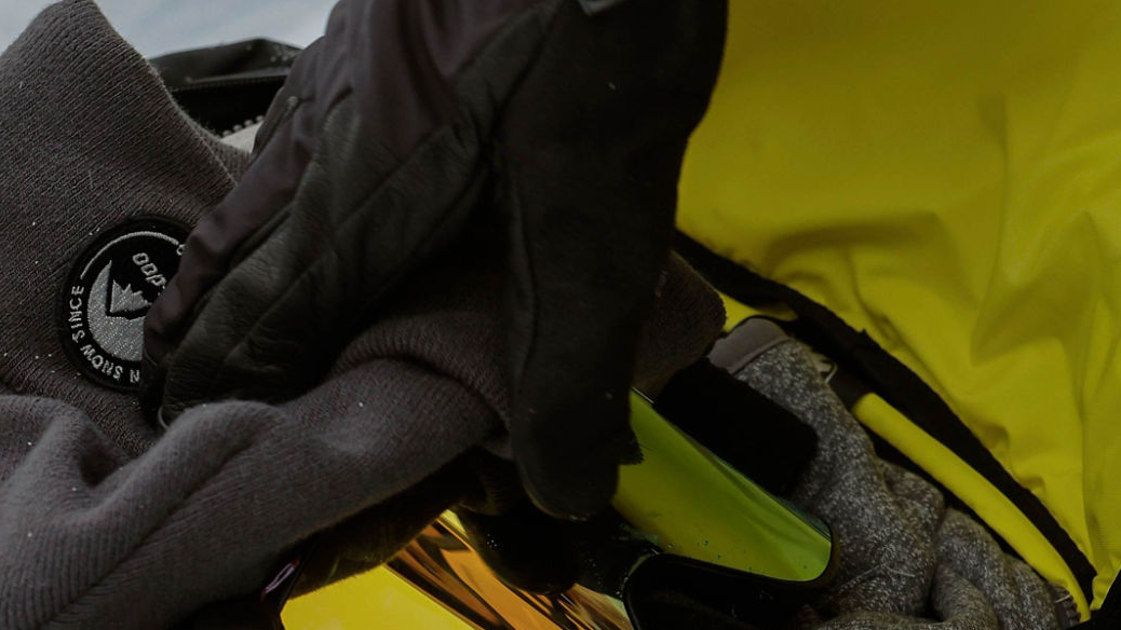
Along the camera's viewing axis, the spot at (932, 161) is 774 millimeters out.
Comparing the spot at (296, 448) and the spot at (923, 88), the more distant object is the spot at (923, 88).
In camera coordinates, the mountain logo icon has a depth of 638 millimeters.
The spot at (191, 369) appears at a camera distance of 594 millimeters.
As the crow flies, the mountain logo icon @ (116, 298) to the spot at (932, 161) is 336 millimeters.
